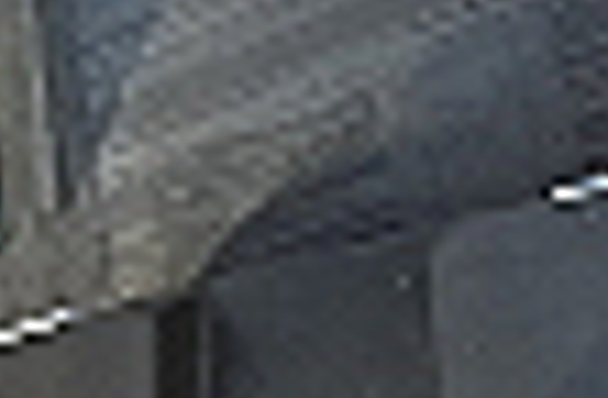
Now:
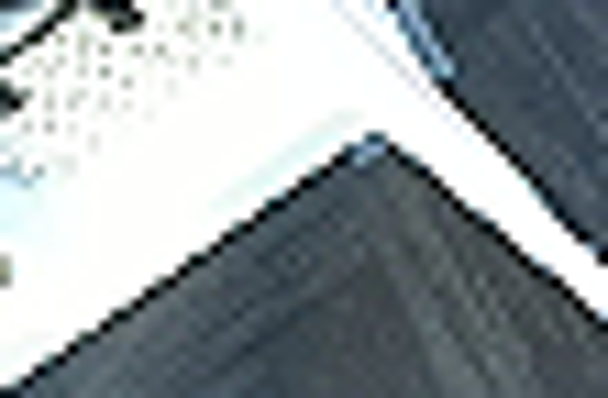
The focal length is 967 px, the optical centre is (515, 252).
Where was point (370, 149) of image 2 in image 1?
out of view
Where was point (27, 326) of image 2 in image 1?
out of view
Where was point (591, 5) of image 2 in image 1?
out of view
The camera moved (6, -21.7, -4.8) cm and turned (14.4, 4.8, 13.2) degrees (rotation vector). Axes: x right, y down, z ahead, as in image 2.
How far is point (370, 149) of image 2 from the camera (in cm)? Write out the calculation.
In image 1: out of view, so can't triangulate
Depth ≈ 95.6 cm
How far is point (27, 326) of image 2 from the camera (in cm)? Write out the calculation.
In image 1: out of view, so can't triangulate
Depth ≈ 95.8 cm
